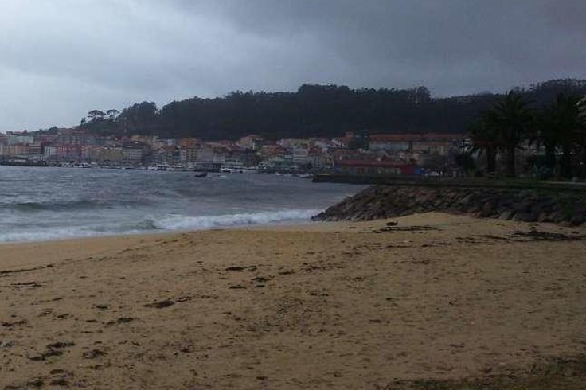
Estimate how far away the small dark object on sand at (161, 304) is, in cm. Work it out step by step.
Edge pixels: (145, 307), (173, 301)
Physical size ≈ 36.4 cm
Apparent size = sqrt((173 - 145)^2 + (307 - 301)^2) = 29 px
Focal length ≈ 620 px
Distance from the camera = focal length * physical size / apparent size = 620 * 36.4 / 29 = 778.2 cm
